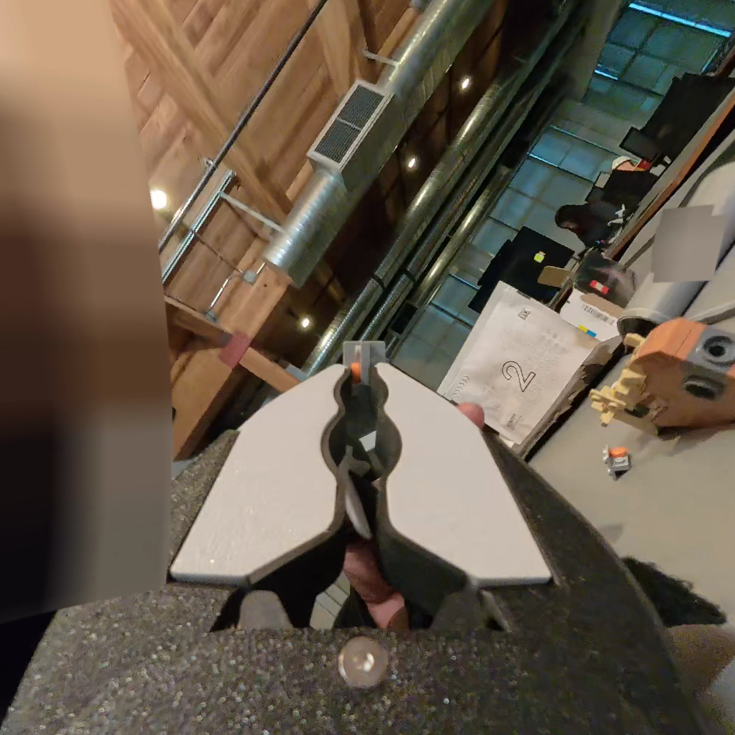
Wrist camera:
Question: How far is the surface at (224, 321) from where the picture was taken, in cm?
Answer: Around 380.6 cm.

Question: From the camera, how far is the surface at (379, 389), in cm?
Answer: The camera is 12.1 cm from the surface at (379, 389).

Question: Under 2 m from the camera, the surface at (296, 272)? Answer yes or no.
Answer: no

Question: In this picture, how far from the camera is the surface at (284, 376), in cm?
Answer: 357.0 cm.

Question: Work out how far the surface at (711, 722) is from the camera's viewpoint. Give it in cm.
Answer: Close to 9.0 cm.

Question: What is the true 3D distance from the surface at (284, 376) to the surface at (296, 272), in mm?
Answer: roughly 960 mm

